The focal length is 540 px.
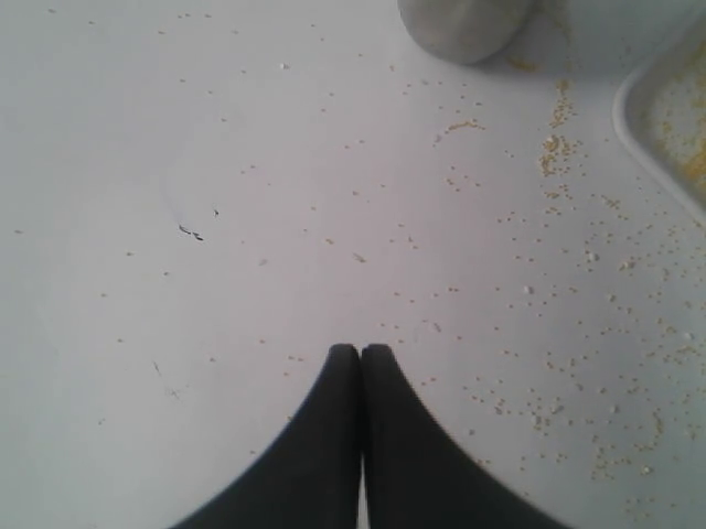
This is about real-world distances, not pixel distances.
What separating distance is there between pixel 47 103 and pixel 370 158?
0.571ft

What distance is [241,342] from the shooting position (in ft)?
0.910

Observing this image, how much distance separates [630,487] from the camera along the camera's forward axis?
28.1 cm

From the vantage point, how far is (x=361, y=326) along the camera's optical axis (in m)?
0.283

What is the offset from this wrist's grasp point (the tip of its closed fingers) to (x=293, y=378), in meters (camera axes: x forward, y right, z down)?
(0.157, -0.031, 0.039)

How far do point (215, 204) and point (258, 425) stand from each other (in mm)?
116

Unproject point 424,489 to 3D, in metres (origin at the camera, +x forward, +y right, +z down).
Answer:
(0.066, 0.009, 0.030)

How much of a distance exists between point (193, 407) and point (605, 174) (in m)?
0.254

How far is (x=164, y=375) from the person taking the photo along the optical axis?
0.272 meters

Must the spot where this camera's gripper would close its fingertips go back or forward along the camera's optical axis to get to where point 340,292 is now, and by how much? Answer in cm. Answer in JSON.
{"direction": "forward", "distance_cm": 16.6}

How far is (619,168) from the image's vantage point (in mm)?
309

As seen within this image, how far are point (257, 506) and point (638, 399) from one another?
282mm

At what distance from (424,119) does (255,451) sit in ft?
0.645

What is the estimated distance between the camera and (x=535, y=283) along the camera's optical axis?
0.294m

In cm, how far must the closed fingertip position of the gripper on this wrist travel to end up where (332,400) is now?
3.0

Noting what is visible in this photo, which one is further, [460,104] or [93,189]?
[460,104]

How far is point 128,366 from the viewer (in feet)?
0.890

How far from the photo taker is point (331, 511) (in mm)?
61

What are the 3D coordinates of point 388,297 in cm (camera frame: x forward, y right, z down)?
(28.7, 2.0, 3.0)

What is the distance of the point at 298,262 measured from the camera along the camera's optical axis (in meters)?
0.287

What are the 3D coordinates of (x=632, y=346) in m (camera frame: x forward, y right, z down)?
(0.293, 0.150, 0.057)

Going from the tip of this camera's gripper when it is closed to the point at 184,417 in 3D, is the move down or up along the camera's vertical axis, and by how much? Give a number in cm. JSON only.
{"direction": "down", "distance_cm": 5.5}

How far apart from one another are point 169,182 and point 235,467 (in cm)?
14.9

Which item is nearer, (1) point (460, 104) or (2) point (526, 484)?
(2) point (526, 484)
